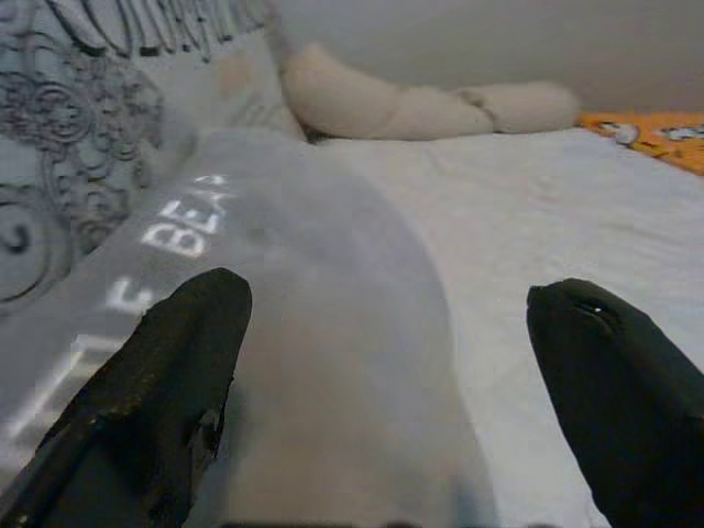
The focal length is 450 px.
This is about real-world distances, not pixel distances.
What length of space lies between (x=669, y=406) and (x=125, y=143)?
318mm

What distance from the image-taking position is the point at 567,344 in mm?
86

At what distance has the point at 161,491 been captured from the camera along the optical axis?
0.215 ft

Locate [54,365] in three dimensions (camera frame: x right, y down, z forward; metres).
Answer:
(-0.086, 0.029, 0.128)

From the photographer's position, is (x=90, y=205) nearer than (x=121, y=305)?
No

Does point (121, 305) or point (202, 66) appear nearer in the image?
point (121, 305)

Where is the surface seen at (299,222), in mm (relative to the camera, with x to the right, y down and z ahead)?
(-29, -21, 231)

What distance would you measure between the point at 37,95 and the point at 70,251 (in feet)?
0.265

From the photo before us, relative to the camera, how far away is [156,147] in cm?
33.2

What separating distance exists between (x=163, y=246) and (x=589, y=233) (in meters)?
0.618

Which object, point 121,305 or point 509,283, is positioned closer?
point 121,305

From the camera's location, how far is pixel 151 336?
0.232 ft

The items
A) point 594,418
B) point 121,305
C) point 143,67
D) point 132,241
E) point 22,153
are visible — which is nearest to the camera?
point 594,418

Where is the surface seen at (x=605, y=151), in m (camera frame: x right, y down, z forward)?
(0.532, -0.240, 0.952)

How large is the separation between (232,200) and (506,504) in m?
0.251

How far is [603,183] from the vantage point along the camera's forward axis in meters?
0.817

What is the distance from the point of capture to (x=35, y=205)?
210 millimetres

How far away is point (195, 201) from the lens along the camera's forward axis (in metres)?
0.204

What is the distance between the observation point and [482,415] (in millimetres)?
350

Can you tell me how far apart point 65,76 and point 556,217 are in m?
0.645

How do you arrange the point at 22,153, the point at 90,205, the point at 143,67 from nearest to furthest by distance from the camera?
the point at 22,153, the point at 90,205, the point at 143,67

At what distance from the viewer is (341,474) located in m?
0.144

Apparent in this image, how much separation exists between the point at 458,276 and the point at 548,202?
1.003ft
